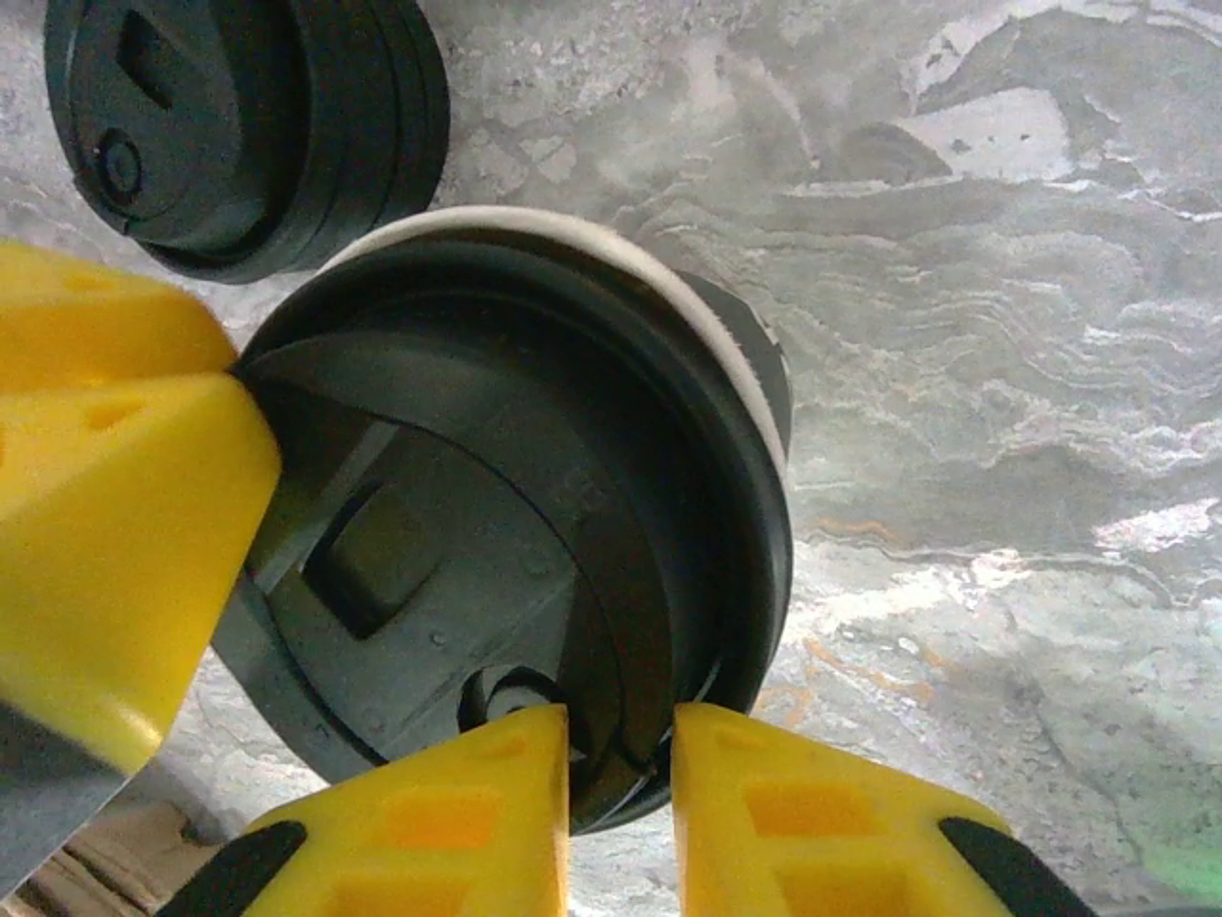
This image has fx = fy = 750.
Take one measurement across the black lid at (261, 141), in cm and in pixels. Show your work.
Real size ~ 9.7 cm
Edge pixels: (62, 141), (445, 141)
Size in the image = 445 - 62 = 383 px
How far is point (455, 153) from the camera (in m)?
0.215
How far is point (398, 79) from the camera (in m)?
0.193
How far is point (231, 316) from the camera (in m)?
0.260
